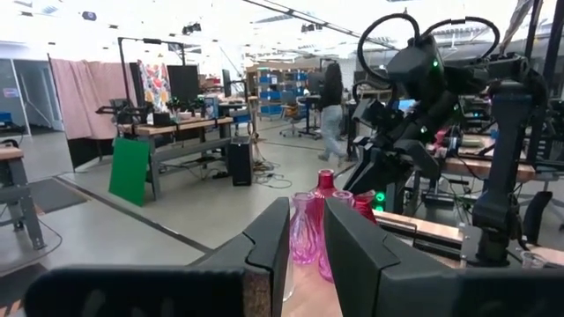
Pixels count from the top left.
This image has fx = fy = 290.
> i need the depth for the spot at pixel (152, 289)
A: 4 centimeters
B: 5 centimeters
A
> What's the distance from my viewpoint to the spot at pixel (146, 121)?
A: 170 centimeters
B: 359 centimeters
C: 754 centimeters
B
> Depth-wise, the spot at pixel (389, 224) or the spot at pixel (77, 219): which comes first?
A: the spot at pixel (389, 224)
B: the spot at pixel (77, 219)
A
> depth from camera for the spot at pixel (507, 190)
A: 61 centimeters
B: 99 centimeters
A
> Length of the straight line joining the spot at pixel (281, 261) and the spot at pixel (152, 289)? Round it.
4 centimeters
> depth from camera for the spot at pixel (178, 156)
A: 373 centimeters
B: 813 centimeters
A
